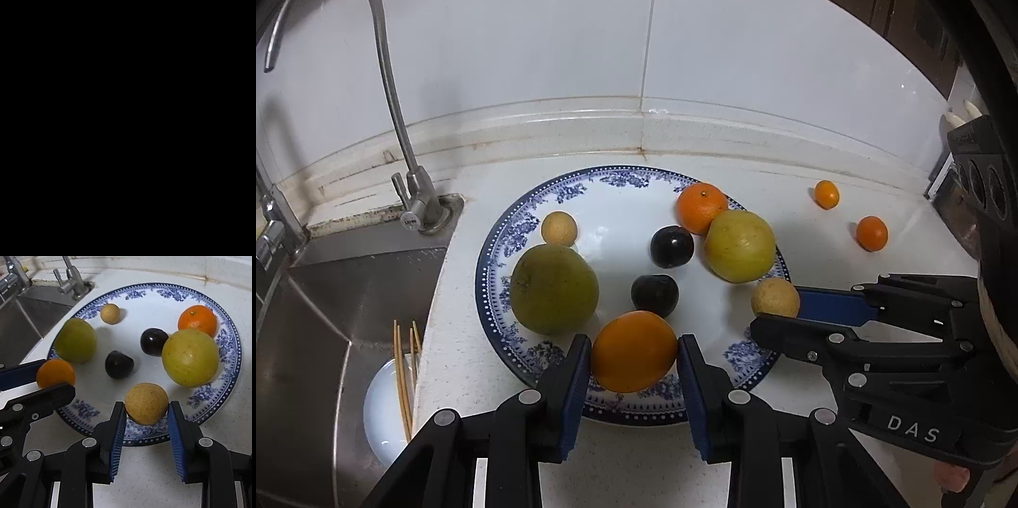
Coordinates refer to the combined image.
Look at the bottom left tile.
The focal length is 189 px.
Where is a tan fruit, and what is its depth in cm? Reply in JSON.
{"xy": [146, 404], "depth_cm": 10.8}
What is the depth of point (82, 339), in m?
0.183
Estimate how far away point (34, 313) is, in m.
0.456
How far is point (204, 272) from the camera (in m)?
0.269
